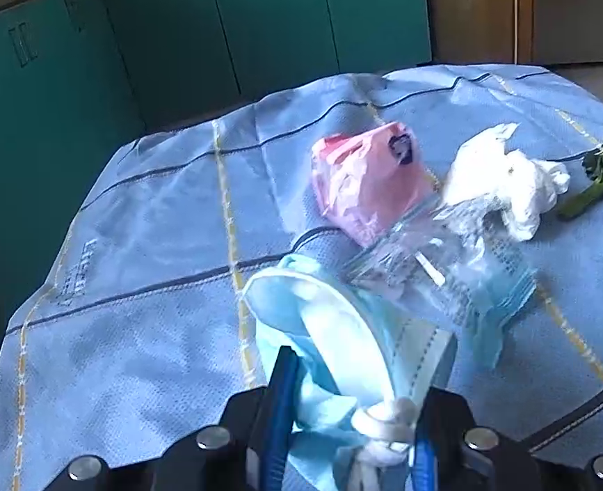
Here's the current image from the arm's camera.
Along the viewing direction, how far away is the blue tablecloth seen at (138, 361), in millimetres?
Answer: ~228 millimetres.
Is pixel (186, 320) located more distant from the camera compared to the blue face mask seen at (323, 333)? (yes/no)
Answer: Yes.
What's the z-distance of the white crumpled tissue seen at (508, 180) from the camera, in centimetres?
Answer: ~21.9 centimetres.
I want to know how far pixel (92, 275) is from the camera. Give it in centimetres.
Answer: ~30.1 centimetres.
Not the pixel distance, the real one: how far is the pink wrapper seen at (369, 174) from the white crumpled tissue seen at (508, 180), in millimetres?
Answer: ~80 millimetres.
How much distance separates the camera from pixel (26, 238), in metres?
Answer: ~0.736 metres.
